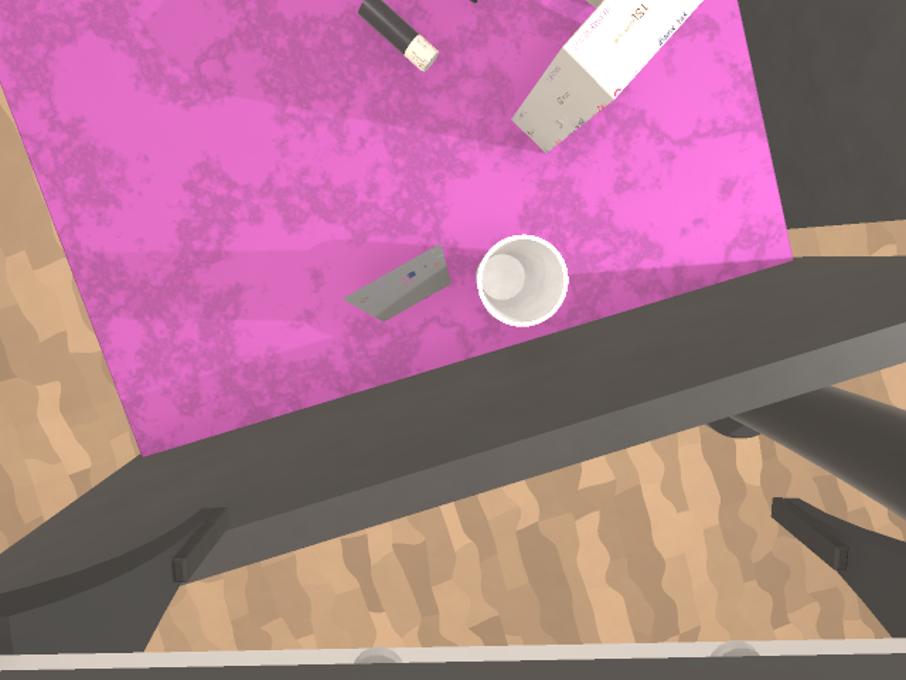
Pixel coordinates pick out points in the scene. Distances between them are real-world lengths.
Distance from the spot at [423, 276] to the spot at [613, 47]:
19.4 centimeters
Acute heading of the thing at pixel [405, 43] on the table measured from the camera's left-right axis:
40°
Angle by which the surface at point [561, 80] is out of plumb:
0°
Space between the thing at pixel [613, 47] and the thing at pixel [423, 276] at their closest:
12.8 centimeters
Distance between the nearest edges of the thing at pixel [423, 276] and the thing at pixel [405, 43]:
14.6 centimeters
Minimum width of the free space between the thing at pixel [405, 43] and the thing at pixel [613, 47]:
8.1 centimeters
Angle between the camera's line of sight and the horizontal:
82°
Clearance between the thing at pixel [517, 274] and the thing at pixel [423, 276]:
2.2 centimeters
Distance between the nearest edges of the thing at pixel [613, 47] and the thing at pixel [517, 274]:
8.1 centimeters
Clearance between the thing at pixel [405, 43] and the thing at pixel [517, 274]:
16.0 centimeters
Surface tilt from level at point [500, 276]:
0°
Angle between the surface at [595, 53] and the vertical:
90°
